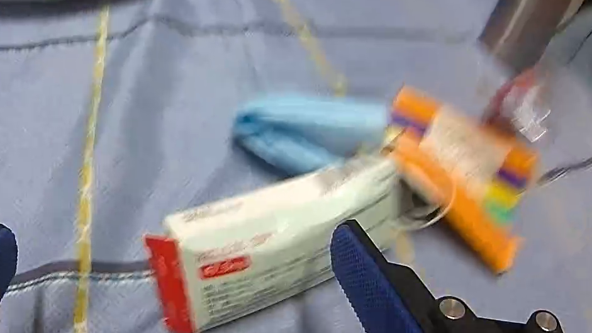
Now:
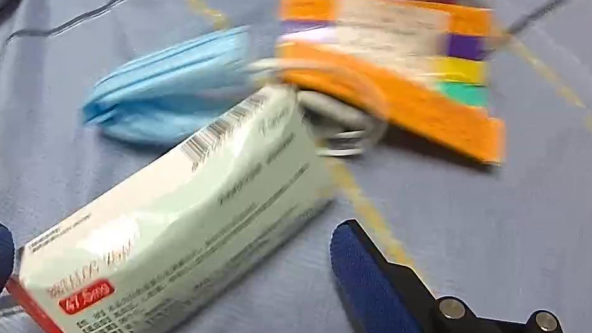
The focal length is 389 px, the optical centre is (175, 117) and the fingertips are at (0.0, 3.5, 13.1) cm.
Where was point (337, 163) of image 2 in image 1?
[404, 228]
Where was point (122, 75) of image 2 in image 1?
[280, 106]
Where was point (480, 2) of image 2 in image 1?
[532, 146]
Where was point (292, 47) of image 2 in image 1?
[401, 130]
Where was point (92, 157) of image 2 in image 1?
[217, 158]
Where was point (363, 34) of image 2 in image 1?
[448, 141]
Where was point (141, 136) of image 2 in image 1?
[277, 157]
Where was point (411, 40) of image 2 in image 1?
[477, 158]
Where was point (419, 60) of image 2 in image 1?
[477, 177]
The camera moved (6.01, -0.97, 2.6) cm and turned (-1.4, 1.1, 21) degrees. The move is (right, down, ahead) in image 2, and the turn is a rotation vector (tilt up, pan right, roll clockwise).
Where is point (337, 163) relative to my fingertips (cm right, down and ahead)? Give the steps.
Match in image 1: (404, 228)
Lens distortion: too large to triangulate
Estimated depth ≈ 14.8 cm
Right of the camera ≈ 6.6 cm
Down from the camera ≈ 1.9 cm
Offset = (right, down, depth) - fingertips = (6.6, 1.9, 14.8) - (0.0, 3.5, 13.1) = (6.6, -1.6, 1.7) cm
Is that point where the fingertips would close? no
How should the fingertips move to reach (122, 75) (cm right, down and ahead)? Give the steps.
Match in image 1: (280, 106)
Lens distortion: small
Without the rotation = (280, 106) rotated by (1.4, -1.1, -21) degrees = (260, 61)
Disparity in x = 260 - 122 = 138 px
Pixels from centre = 260 - 175 = 85 px
Depth = (focal length × move right - pixels from centre × move ahead) / disparity = (389 × 6.01 - 85 × 2.6) / 138 = (2337.89 - 221) / 138 = 2116.89 / 138 = 15.3 cm
Right of the camera = (x - centre x) × depth / focal length = (122 - 175) × 15.3 / 389 = -2.1 cm
Down from the camera = (y - centre y) × depth / focal length = (75 - 117) × 15.3 / 389 = -1.7 cm
Offset = (right, down, depth) - fingertips = (-2.1, -1.7, 15.3) - (0.0, 3.5, 13.1) = (-2.1, -5.2, 2.2) cm
Is that point where the fingertips would close? no
